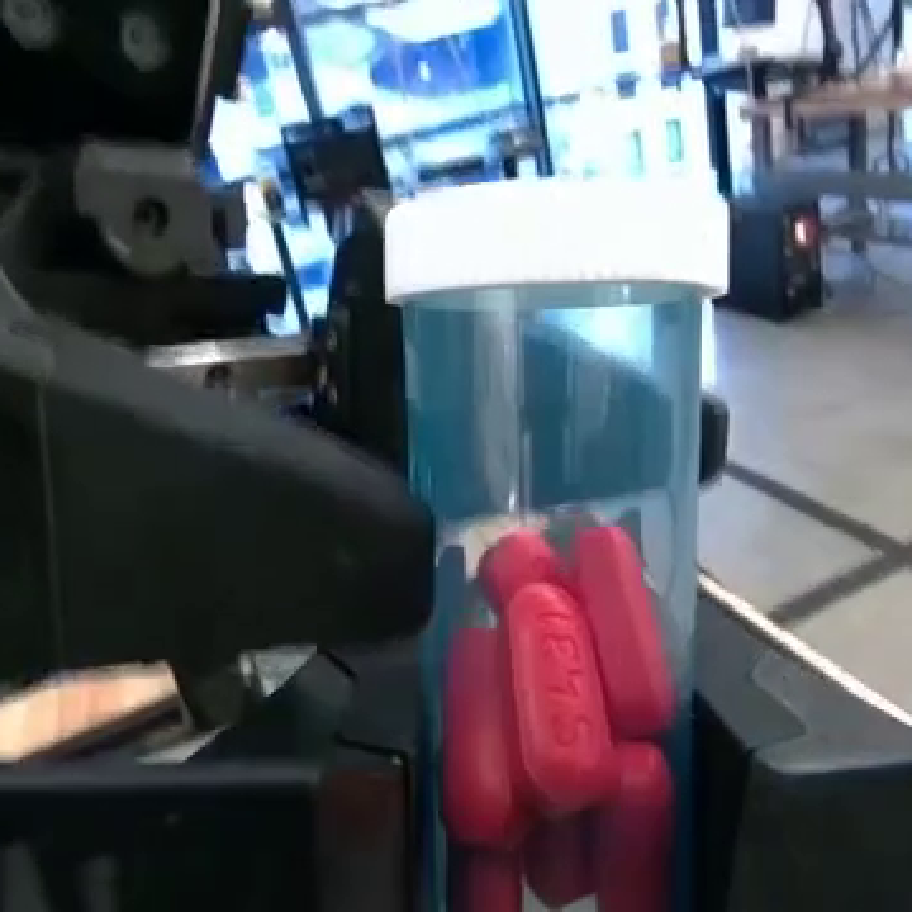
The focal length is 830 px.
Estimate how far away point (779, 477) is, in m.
2.378
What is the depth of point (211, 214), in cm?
15.3
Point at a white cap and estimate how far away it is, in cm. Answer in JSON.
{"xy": [518, 231], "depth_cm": 6.0}
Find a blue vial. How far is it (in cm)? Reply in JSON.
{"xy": [551, 274], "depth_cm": 6.0}
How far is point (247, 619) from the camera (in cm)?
7.1
